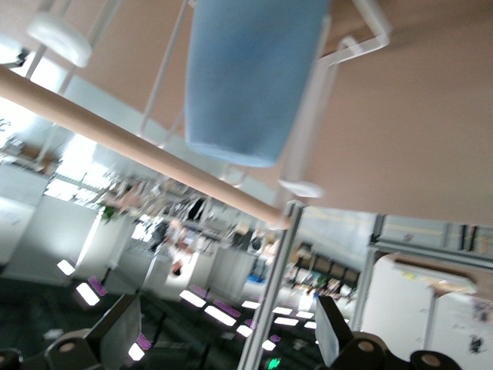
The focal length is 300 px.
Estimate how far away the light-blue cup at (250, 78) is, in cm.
16.8
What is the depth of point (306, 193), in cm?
19.9
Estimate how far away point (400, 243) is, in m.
1.253
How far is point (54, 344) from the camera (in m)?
0.106
